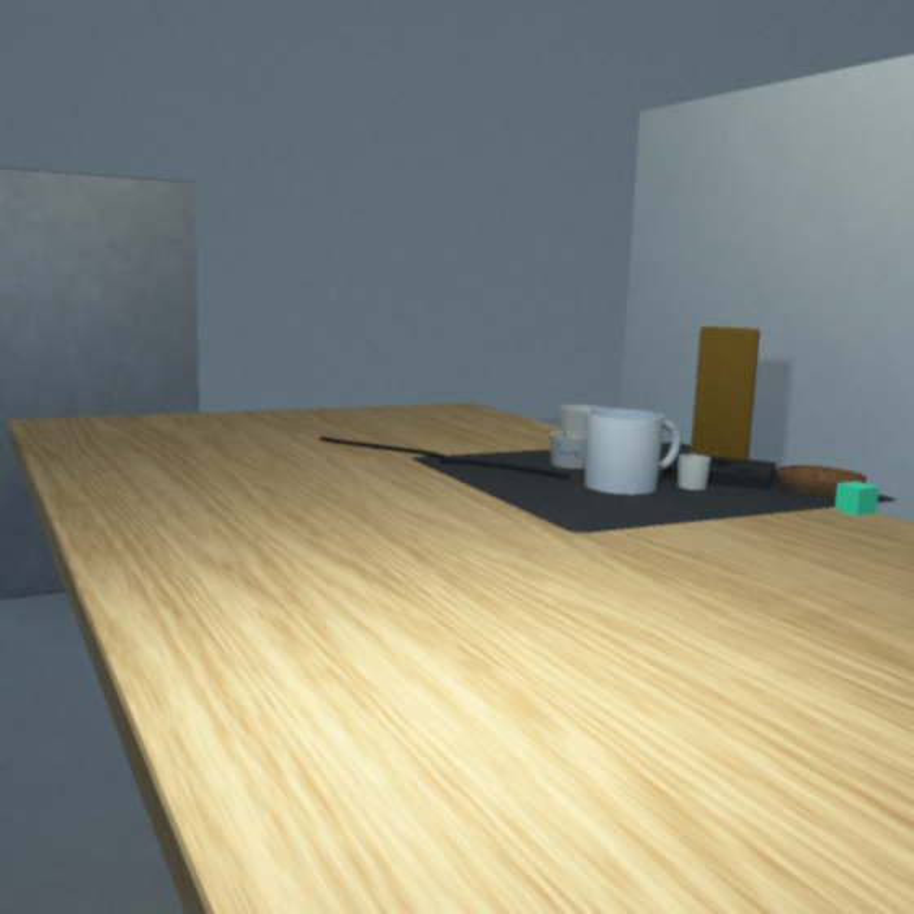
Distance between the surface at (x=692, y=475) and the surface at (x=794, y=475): 15.2 cm
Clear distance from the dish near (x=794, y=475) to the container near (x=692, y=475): 8.4 cm
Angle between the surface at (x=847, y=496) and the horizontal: 89°
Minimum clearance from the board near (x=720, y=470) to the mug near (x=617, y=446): 1.5 cm
